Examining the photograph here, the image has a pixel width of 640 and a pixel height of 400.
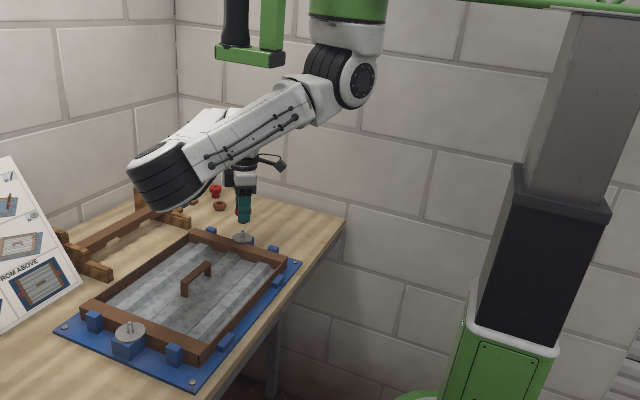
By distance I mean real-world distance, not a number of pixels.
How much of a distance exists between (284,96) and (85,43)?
658 millimetres

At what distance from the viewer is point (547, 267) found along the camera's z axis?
73.8 cm

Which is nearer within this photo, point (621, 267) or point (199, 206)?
point (621, 267)

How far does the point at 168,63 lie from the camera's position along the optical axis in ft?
4.494

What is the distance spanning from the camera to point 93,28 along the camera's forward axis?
1.089 metres

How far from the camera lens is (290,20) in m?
1.218

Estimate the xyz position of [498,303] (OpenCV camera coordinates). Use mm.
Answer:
(324, 188, 795)

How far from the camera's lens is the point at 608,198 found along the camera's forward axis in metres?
1.088

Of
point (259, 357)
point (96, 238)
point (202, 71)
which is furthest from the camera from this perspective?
point (259, 357)

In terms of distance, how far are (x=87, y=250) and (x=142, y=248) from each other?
154mm

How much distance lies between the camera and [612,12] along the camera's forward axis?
595mm

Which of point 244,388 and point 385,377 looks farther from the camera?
point 244,388

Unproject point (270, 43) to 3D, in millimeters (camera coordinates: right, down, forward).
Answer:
(-73, -230, 644)

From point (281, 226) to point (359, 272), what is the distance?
332mm

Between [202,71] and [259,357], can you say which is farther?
[259,357]

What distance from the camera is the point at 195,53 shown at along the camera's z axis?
1.366 metres

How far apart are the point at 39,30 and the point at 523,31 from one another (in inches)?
43.09

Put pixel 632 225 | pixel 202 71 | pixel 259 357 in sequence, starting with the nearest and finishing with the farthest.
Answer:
pixel 632 225 < pixel 202 71 < pixel 259 357

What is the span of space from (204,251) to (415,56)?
0.733m

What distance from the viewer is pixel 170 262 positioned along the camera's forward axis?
1.042 metres

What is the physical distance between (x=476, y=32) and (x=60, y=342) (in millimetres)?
1114

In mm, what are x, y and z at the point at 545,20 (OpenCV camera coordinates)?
(516, -410, 1002)

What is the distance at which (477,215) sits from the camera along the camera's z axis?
1225 millimetres
